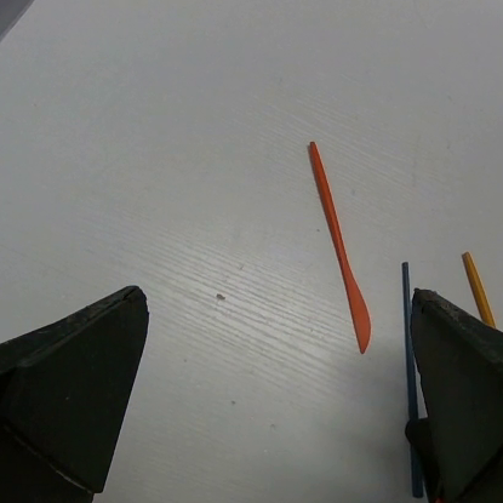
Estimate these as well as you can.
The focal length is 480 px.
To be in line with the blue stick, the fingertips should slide 101 millimeters right.
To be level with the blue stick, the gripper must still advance 12 millimeters.
